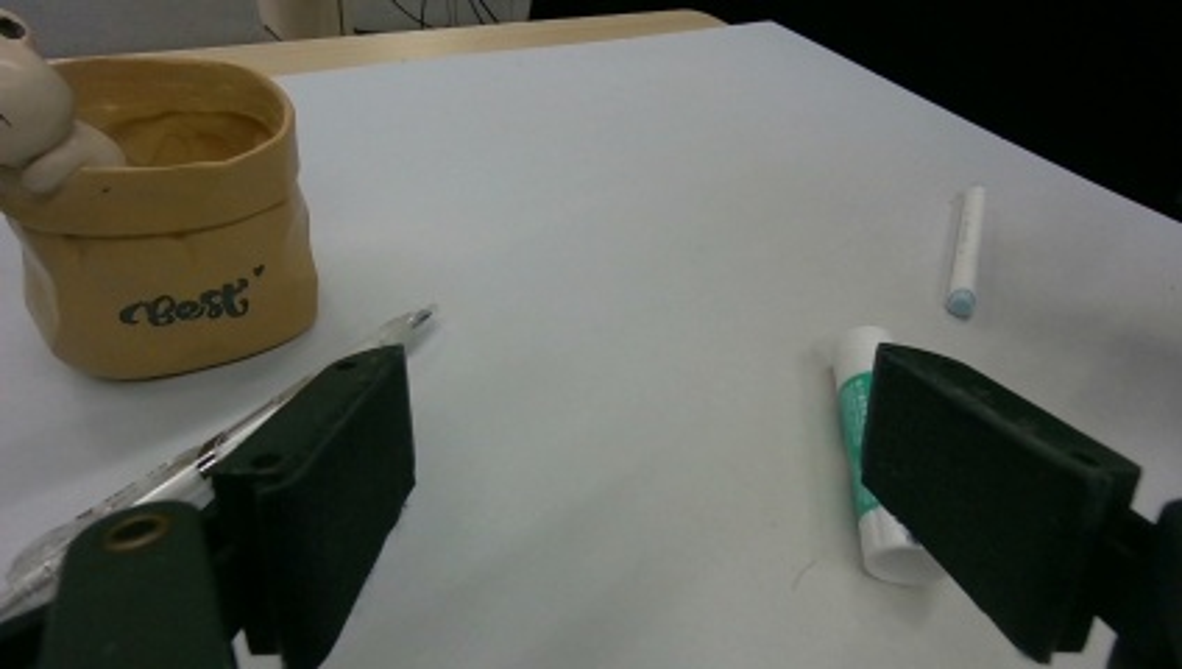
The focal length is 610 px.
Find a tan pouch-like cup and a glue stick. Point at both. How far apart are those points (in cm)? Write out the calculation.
Tan pouch-like cup: pixel (171, 271), depth ≈ 16.9 cm
Glue stick: pixel (896, 561), depth ≈ 18.6 cm
Gap in the image plane ≈ 23.0 cm
Depth gap = 18.6 - 16.9 = 1.7 cm
Straight-line distance = √(gap in the image plane² + depth gap²) = √(23.0² + 1.7²) = 23.1 cm
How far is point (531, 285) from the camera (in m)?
0.263
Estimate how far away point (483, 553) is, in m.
0.175
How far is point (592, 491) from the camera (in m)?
0.196
